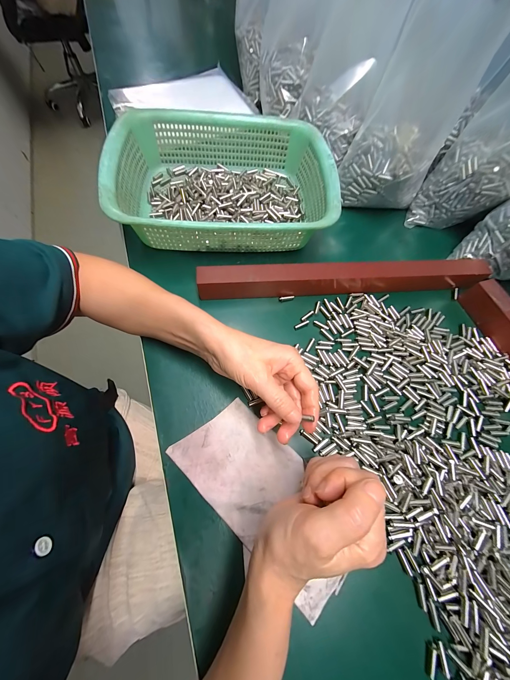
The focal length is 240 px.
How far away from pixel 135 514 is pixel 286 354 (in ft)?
0.979

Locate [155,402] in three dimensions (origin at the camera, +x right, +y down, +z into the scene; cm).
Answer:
(-11.2, 7.1, 26.5)

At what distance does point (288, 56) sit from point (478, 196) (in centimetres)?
41.4

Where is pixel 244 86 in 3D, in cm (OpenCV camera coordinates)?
(-2.3, -54.2, 50.2)

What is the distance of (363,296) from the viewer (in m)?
0.333

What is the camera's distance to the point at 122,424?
1.267 ft

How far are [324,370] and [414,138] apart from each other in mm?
385

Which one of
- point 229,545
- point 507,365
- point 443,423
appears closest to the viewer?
point 229,545

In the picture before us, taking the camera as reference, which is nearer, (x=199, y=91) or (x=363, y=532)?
(x=363, y=532)

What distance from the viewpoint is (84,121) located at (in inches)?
63.40

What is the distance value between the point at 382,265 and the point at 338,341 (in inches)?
4.56

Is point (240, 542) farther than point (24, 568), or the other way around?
point (240, 542)

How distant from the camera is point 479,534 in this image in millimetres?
225

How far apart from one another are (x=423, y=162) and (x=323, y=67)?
0.203m

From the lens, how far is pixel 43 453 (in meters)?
0.164

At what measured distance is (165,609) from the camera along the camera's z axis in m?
0.269

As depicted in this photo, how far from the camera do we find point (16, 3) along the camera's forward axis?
1.167 metres

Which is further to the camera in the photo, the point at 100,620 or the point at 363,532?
the point at 100,620

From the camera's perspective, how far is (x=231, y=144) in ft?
1.247

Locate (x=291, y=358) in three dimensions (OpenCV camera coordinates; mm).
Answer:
(34, 17, 216)

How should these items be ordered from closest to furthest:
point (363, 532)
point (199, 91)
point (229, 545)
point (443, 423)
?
point (363, 532), point (229, 545), point (443, 423), point (199, 91)

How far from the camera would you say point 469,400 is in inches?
11.14

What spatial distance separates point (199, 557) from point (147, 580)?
0.381 ft
